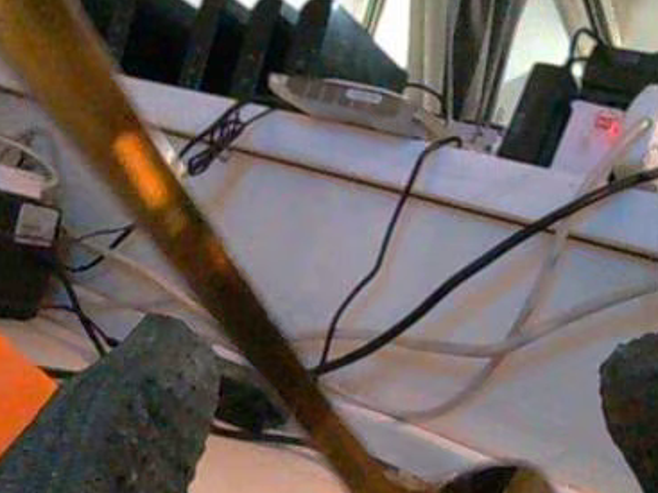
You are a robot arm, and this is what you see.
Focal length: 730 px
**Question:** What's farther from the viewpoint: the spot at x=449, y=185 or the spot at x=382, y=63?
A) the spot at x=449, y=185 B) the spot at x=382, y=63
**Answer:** B)

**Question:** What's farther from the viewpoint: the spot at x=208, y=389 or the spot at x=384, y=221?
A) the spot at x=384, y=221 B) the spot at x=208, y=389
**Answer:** A)

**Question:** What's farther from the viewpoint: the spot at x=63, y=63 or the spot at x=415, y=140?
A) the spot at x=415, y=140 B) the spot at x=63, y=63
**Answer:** A)

